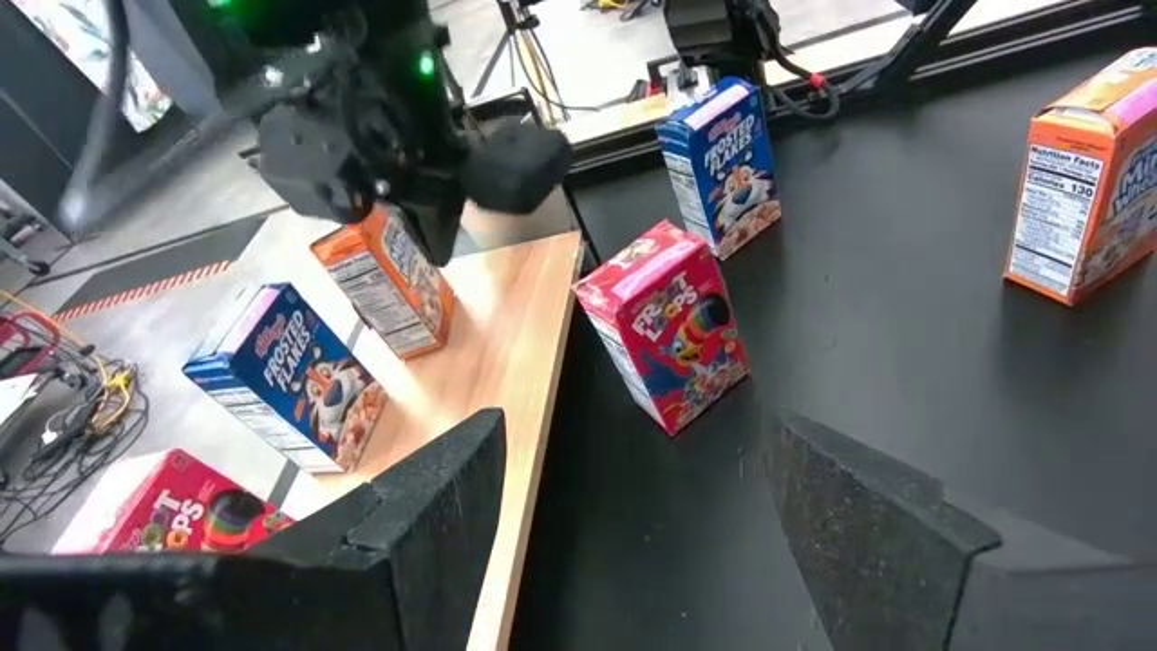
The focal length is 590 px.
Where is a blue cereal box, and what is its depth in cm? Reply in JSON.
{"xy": [713, 134], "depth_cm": 42.9}
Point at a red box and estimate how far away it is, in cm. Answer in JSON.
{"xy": [653, 297], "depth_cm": 32.9}
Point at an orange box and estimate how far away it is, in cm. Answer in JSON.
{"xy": [1087, 210], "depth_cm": 31.0}
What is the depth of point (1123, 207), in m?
0.314
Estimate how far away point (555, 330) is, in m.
0.445
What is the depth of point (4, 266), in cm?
398.4
